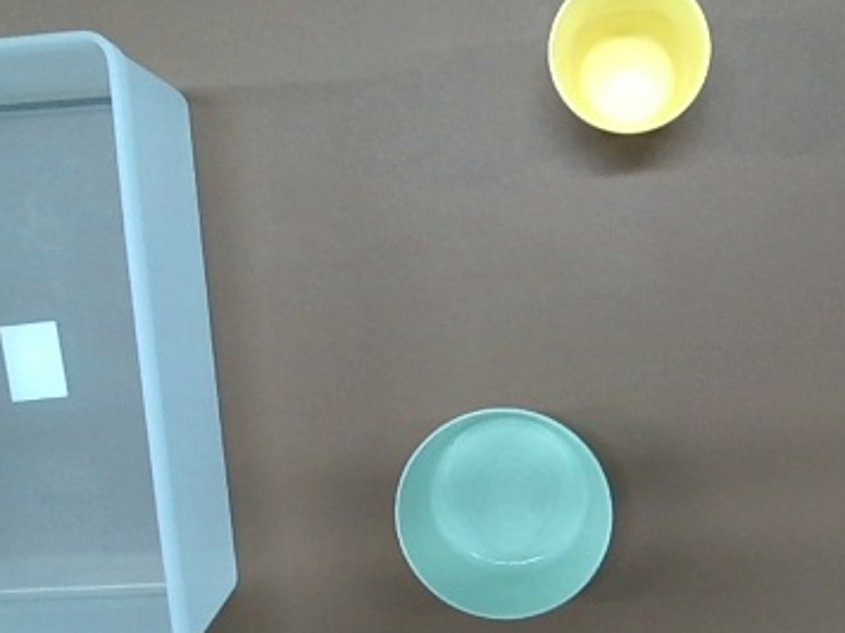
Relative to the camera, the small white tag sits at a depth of 55.3 cm.
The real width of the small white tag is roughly 3.6 cm.
